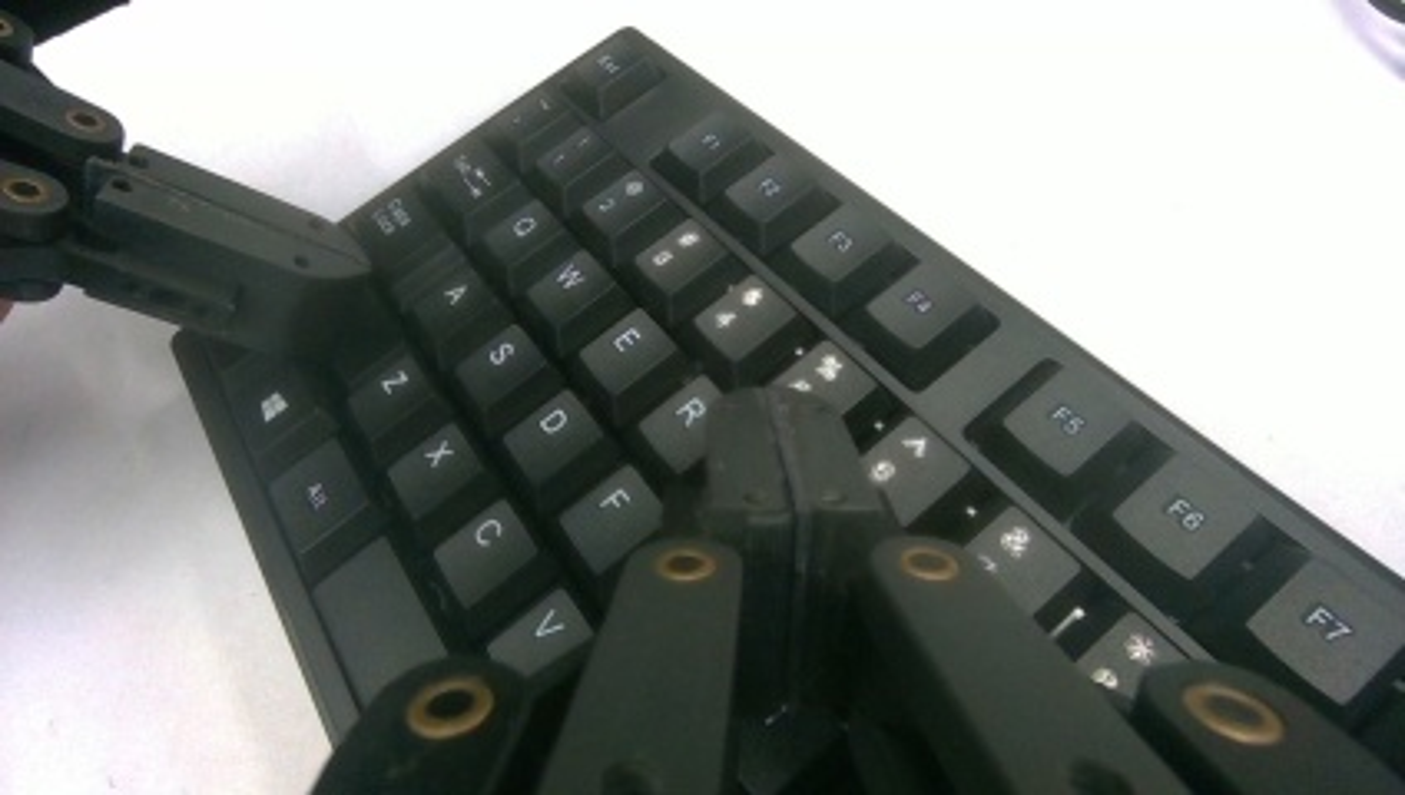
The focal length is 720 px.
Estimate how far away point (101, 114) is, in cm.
12.5
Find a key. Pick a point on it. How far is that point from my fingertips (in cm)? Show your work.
Where the fingertips would meet: at (758, 439), depth ≈ 11.2 cm
Key: at (379, 624), depth ≈ 11.2 cm
Forward = object depth - fingertip depth = 11.2 - 11.2 = 0.0 cm
Right of the fingertips ≈ -5.9 cm
Down from the fingertips ≈ 2.9 cm
Distance = sqrt(forward^2 + right^2 + down^2) = sqrt(0.0^2 + (-5.9)^2 + 2.9^2) = 6.6 cm
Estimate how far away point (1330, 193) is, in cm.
14.1
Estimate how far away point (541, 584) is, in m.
0.11
